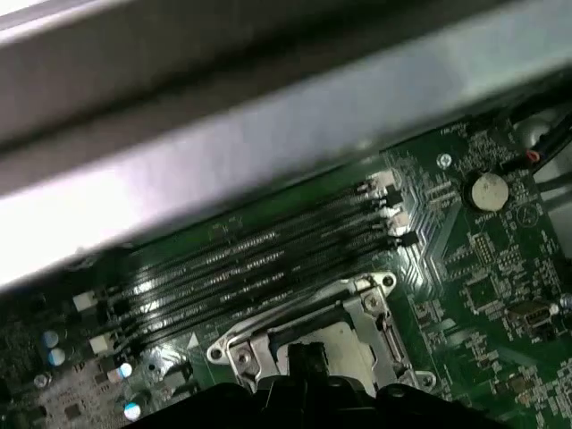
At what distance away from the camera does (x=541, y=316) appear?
0.173 m

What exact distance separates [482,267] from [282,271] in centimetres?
10.5

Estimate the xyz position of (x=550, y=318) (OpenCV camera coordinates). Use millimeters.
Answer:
(137, 52, 181)

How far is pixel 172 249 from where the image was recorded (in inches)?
6.87

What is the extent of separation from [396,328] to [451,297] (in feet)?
0.113

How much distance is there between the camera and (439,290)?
0.602ft

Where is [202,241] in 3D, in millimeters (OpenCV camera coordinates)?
(-40, 12, 175)

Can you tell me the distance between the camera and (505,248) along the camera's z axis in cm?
18.7

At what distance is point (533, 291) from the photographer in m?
0.187

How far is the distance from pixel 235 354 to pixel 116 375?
5.9 centimetres

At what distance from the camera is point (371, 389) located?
173mm

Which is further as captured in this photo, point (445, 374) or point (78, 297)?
point (445, 374)

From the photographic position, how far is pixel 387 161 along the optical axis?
18.3cm

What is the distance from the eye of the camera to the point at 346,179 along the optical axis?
0.588ft

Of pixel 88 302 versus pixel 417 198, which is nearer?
pixel 88 302

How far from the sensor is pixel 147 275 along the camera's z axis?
0.173 metres

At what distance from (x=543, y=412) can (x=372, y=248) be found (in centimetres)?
12.8

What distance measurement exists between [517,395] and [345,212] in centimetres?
13.4

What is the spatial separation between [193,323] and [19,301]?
0.279 ft

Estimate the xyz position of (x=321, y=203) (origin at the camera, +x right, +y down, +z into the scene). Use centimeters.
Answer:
(1.9, -0.7, 17.8)

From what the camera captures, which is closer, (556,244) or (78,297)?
(78,297)
